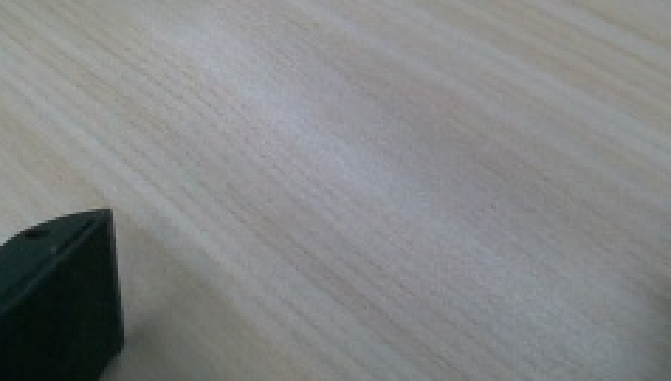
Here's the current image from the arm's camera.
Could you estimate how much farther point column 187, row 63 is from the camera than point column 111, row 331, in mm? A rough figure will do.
Around 30 millimeters.
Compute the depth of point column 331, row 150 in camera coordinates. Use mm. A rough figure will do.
Around 114 millimeters.
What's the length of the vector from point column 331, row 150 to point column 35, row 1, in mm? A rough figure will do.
Around 74 millimeters.
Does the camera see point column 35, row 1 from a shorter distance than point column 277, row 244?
Nope.
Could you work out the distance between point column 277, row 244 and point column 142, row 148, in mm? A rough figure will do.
Around 33 millimeters.
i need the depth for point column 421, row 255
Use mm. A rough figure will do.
Around 104 millimeters.
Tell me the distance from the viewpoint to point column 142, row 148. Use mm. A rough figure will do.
Around 115 millimeters.
